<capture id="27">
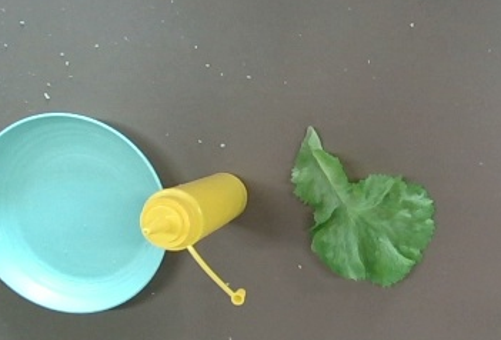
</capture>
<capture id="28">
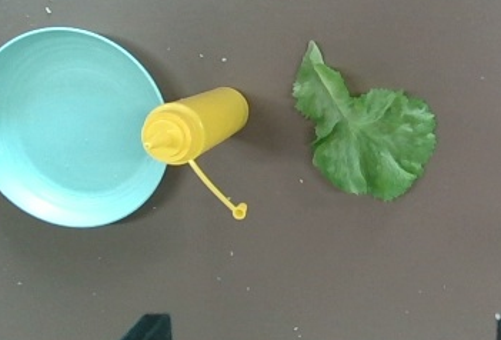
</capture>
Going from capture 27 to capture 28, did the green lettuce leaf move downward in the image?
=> no
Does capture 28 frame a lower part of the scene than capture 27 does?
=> yes
